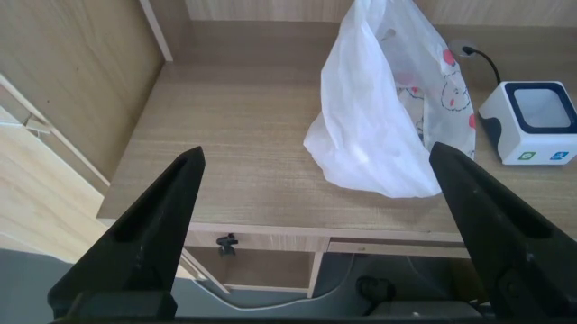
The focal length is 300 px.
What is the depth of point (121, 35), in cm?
45.1
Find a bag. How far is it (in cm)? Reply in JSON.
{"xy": [398, 108], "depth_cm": 34.9}
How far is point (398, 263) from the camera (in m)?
1.048
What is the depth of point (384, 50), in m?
0.514
